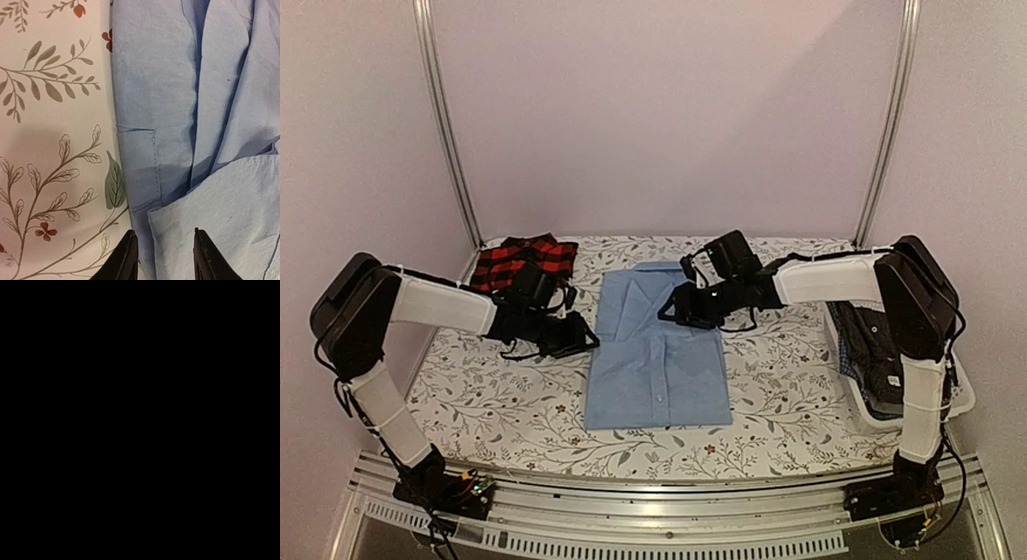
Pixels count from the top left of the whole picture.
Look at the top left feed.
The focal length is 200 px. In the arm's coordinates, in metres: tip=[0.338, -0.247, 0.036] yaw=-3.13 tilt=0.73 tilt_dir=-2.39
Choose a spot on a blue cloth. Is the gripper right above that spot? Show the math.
Blue cloth: pixel (226, 116)
Spot straight below the gripper: (150, 227)
Offset right in the picture ≈ 0.070 m
Offset up in the picture ≈ 0.068 m
Picture right, in the arm's axes = (cos(yaw), sin(yaw)) = (cos(-3.13), sin(-3.13)) = (-1.000, -0.012)
Picture up, in the arm's axes = (-sin(yaw), cos(yaw)) = (0.012, -1.000)
Move = offset right × picture right + offset up × picture up = 0.070 × (-1.000, -0.012) + 0.068 × (0.012, -1.000) = (-0.069, -0.069) m
New position = tip + move = (0.338, -0.247) + (-0.069, -0.069) = (0.269, -0.316) m
Distance to move = √((-0.069)² + (-0.069)²) = 0.098 m
Lined up (within 0.02 m)? 0.098 ≥ 0.02, so no
